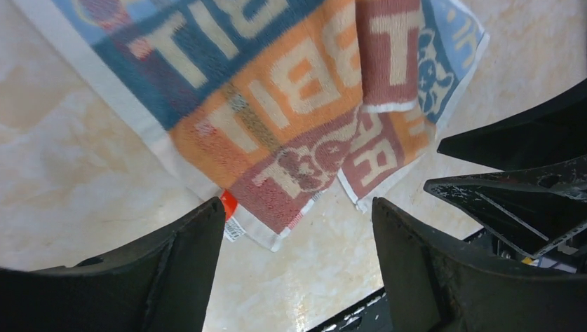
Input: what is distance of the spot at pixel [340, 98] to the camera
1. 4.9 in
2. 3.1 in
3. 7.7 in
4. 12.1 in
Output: 3
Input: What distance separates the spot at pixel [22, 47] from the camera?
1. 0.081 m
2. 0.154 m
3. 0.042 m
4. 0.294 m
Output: 2
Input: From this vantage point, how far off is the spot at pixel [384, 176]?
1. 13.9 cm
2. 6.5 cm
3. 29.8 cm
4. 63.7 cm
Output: 3
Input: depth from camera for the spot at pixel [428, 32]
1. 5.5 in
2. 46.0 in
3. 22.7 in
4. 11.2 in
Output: 4
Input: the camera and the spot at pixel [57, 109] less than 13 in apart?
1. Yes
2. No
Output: 1
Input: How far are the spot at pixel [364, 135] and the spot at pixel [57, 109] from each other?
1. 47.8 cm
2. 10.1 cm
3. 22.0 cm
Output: 3
